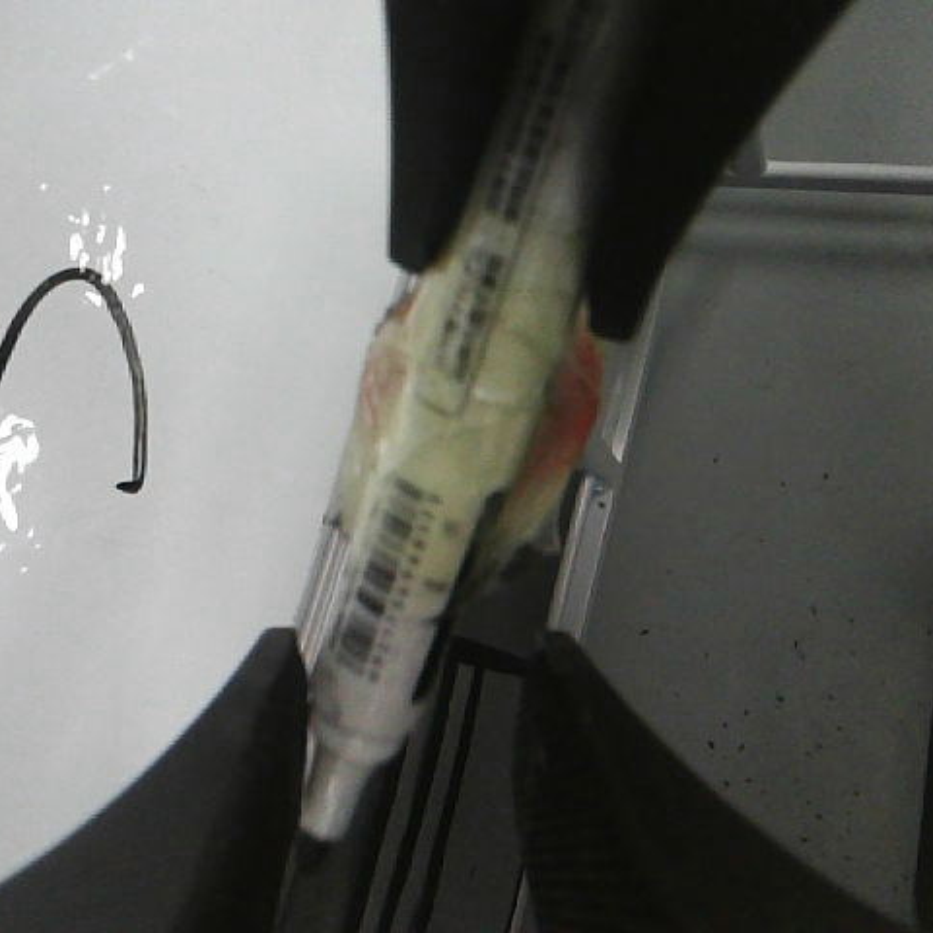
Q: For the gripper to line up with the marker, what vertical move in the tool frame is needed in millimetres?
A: Up 45 millimetres
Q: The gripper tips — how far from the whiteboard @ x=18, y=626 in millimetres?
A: About 160 millimetres
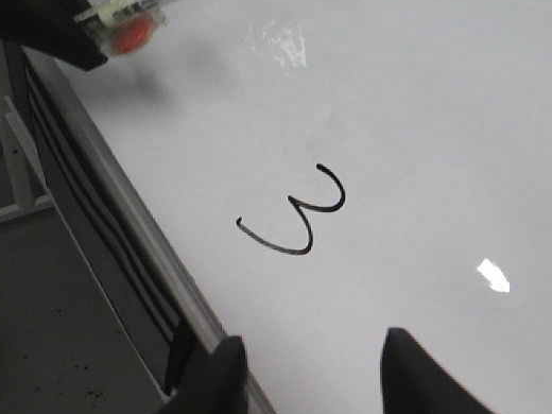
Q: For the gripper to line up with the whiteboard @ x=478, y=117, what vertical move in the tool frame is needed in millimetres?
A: Up 26 millimetres
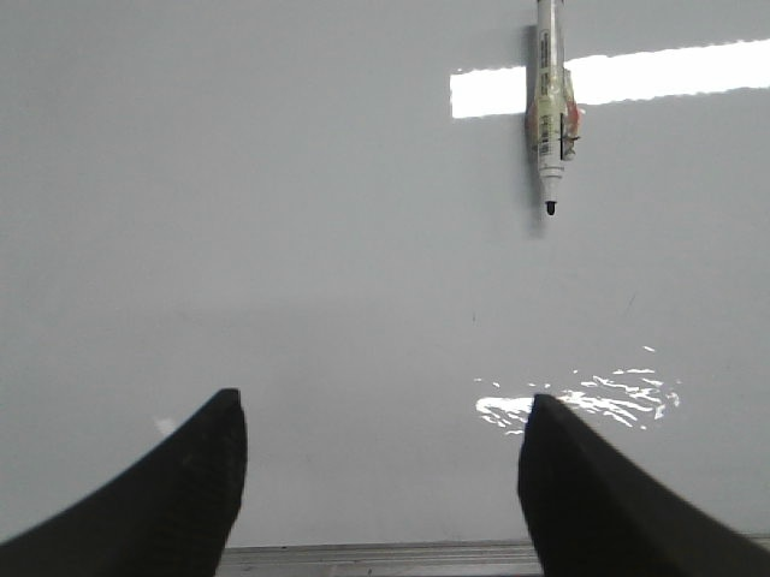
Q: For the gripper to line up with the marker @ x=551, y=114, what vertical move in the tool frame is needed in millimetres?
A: Up 33 millimetres
